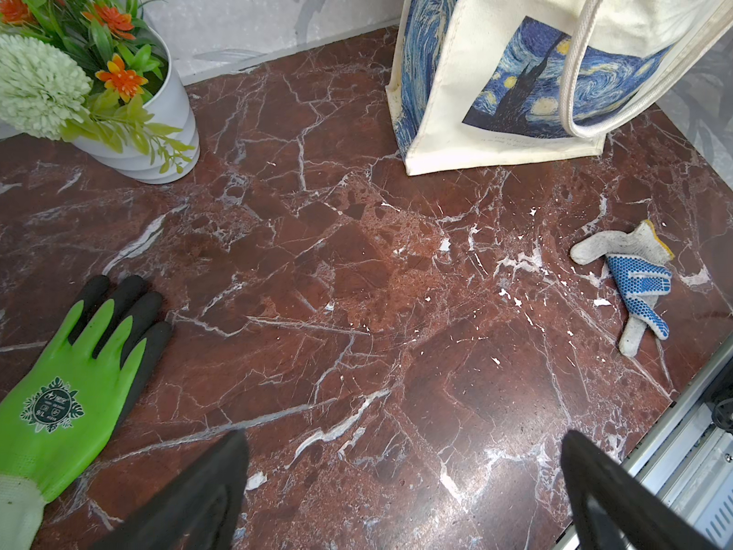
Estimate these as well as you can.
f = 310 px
**How far should you strafe to line up with the green glove, in millimeters?**
Left 325mm.

**how far do the fingers have to go forward to get to the green glove
I need it in millimeters.**
About 123mm.

